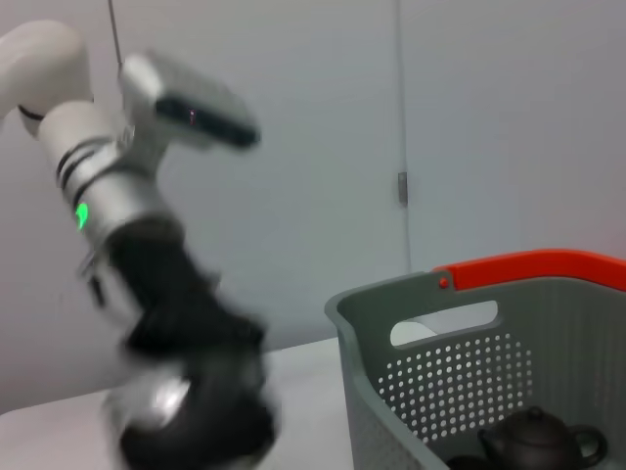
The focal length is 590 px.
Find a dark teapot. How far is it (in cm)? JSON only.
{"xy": [531, 440], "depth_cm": 50.5}
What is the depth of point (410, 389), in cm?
51.8
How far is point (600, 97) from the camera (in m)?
0.766
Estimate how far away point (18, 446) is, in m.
0.642
